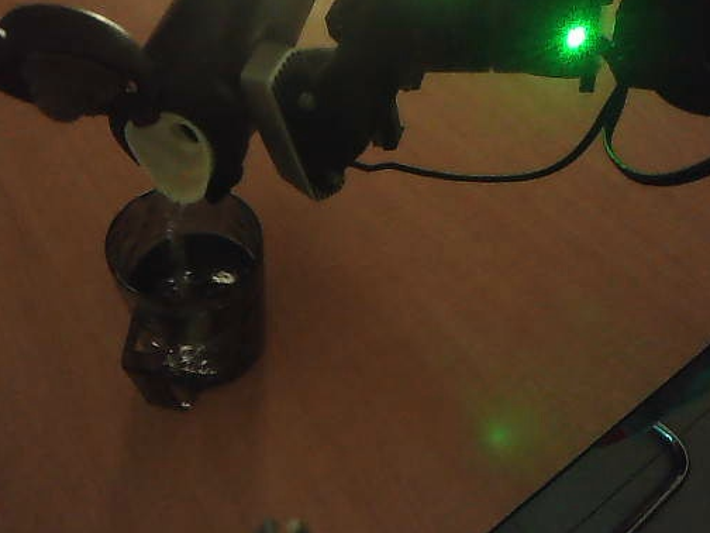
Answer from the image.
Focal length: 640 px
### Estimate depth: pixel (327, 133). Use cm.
29.3 cm

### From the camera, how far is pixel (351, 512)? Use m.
0.341 m

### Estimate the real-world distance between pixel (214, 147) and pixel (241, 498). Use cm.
18.8 cm

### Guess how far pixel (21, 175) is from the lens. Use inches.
18.5 in

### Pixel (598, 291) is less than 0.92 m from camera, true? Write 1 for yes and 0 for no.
1

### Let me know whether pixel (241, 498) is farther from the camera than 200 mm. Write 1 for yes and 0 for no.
1

